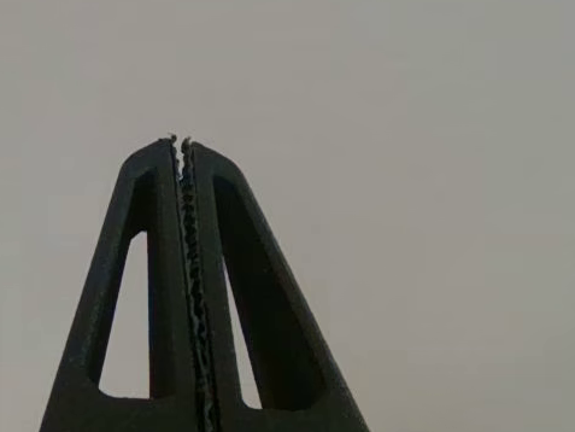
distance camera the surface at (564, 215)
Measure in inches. The depth is 13.2 inches.
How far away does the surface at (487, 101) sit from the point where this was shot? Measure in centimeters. Around 27.8 centimeters.
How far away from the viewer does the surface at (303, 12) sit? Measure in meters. Approximately 0.234 meters.
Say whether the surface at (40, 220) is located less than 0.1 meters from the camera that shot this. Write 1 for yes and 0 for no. 0
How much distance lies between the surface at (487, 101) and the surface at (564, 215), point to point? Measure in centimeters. The distance is about 7.9 centimeters.
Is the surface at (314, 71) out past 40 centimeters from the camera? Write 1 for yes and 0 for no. 0
